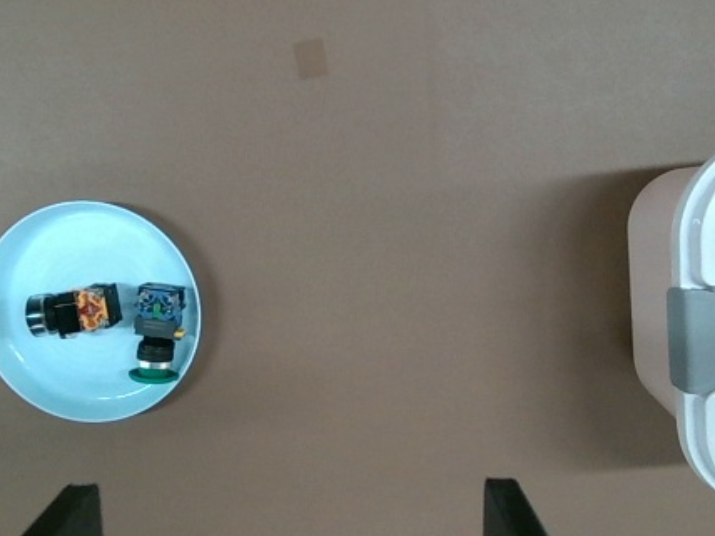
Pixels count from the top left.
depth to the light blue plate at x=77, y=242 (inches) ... 21.1
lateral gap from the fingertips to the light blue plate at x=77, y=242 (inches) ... 8.1 left
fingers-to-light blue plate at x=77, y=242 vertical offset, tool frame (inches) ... 1.4 up
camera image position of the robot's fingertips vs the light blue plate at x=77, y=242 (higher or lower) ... lower
